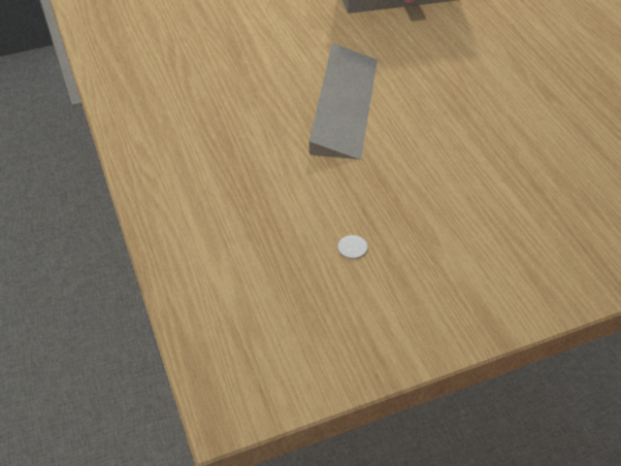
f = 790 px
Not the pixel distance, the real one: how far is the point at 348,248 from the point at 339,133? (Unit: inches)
6
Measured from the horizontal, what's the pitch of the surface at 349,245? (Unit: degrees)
0
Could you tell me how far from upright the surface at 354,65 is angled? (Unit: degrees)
71
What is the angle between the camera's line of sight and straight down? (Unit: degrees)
42
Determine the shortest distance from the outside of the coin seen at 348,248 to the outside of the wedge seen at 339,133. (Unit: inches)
4
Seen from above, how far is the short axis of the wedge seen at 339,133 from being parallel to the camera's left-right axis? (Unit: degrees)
10
